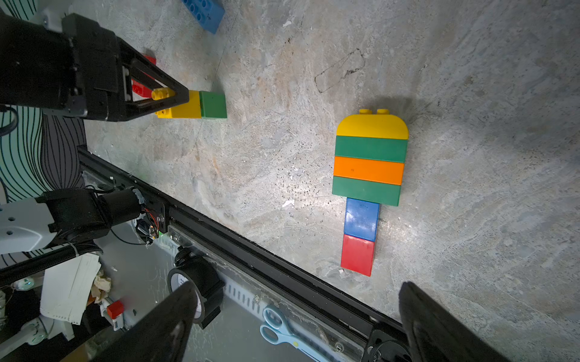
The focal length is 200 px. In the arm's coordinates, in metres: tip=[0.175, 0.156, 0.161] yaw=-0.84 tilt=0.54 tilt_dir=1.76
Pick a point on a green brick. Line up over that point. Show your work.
Green brick: pixel (377, 192)
Going straight down, the gripper lands at: (354, 209)
Offset right in the picture: about 0.020 m
Offset up in the picture: about 0.020 m
Picture right, in the arm's axes = (cos(yaw), sin(yaw)) = (cos(-0.84), sin(-0.84)) = (0.667, -0.745)
Picture up, in the arm's axes = (-sin(yaw), cos(yaw)) = (0.745, 0.667)
Move = offset right * picture right + offset up * picture up = 0.020 * (0.667, -0.745) + 0.020 * (0.745, 0.667) = (0.028, -0.002) m
Target = tip + move = (0.175, 0.156) + (0.028, -0.002) = (0.203, 0.154) m
Distance to move = sqrt(0.028^2 + (-0.002)^2) = 0.028 m
Already lined up (within 0.02 m)? 0.028 >= 0.02, so no
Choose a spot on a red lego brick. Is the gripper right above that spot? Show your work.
Red lego brick: pixel (357, 248)
Going straight down, the gripper lands at: (354, 209)
Offset right in the picture: about 0.006 m
Offset up in the picture: about -0.039 m
Picture right, in the arm's axes = (cos(yaw), sin(yaw)) = (cos(-0.84), sin(-0.84)) = (0.667, -0.745)
Picture up, in the arm's axes = (-sin(yaw), cos(yaw)) = (0.745, 0.667)
Move = offset right * picture right + offset up * picture up = 0.006 * (0.667, -0.745) + (-0.039) * (0.745, 0.667) = (-0.025, -0.030) m
Target = tip + move = (0.175, 0.156) + (-0.025, -0.030) = (0.150, 0.126) m
Distance to move = sqrt((-0.025)^2 + (-0.030)^2) = 0.039 m
Lined up (within 0.02 m)? 0.039 >= 0.02, so no
